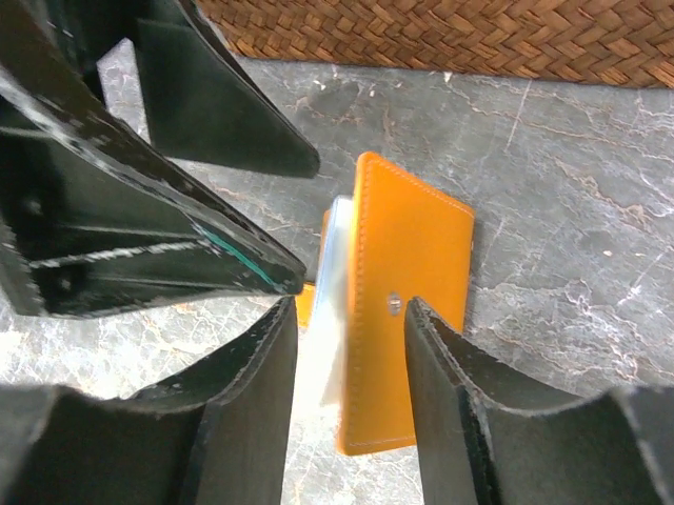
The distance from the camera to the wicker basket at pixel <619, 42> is 7 in.
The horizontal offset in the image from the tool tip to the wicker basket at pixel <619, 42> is 4 in right.
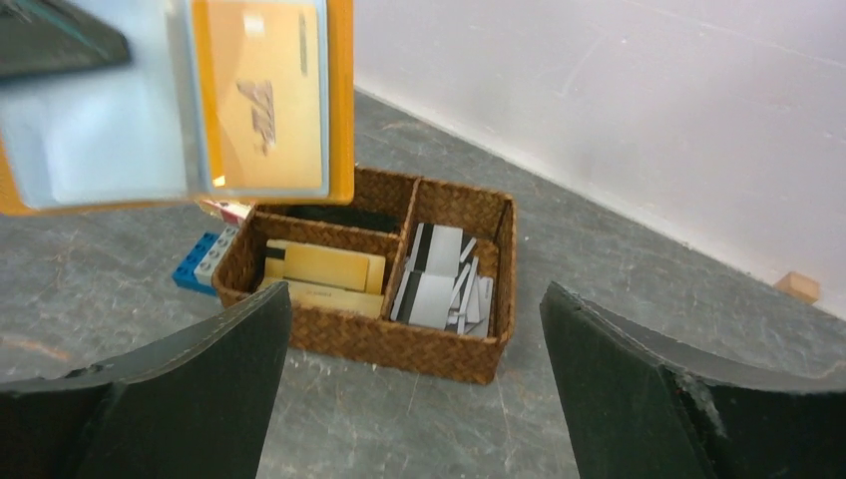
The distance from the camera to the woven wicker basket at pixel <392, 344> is 14 in.
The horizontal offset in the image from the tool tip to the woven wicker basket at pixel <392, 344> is 1 in left.
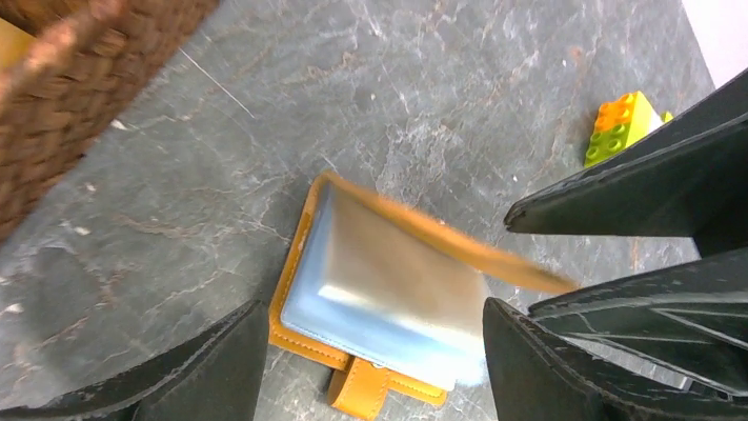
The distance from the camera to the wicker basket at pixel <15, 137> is 4 in.
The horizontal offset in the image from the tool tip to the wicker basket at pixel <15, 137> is 3 in left.
